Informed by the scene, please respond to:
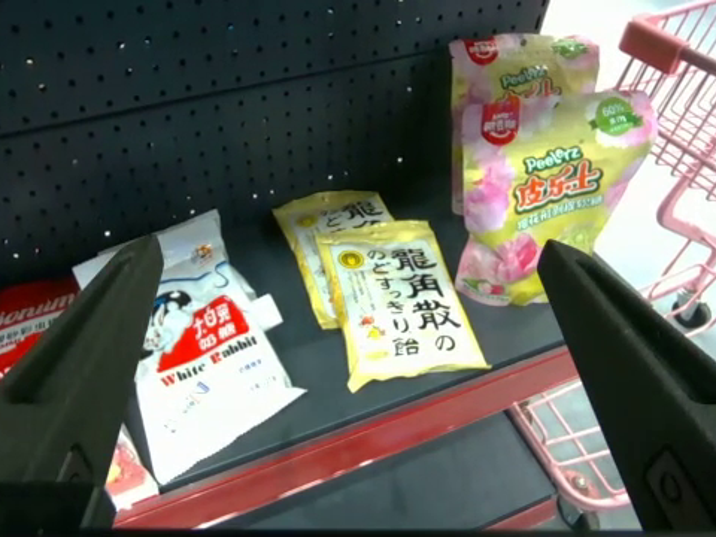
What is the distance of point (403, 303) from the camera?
0.488 meters

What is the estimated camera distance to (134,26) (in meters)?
0.408

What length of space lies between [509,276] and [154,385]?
0.346 m

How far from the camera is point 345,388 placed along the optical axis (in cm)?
44.8

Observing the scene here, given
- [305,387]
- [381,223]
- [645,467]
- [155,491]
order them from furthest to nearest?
[381,223]
[305,387]
[155,491]
[645,467]

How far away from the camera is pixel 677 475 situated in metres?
0.083

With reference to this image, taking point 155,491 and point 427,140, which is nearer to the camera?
point 155,491

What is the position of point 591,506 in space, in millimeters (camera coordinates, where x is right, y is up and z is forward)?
(360, -370, 785)

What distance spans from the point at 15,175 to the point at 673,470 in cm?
53.2

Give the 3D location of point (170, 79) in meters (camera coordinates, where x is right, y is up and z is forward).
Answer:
(-0.176, 0.177, 0.449)

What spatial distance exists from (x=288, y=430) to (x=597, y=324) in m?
0.352

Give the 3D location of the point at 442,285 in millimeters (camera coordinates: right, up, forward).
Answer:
(85, -18, 512)

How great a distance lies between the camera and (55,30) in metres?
0.384

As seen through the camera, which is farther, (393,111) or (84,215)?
(393,111)

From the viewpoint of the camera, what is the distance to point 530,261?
490 mm

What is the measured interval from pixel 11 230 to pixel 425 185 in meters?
0.478

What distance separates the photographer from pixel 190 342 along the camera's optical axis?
16.75 inches

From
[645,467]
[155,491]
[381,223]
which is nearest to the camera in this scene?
[645,467]

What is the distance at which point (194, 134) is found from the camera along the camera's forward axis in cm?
49.5

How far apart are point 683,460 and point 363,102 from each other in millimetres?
523

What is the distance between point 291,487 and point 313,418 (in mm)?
67

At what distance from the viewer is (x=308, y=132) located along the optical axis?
55.2cm

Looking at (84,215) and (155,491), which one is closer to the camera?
(155,491)
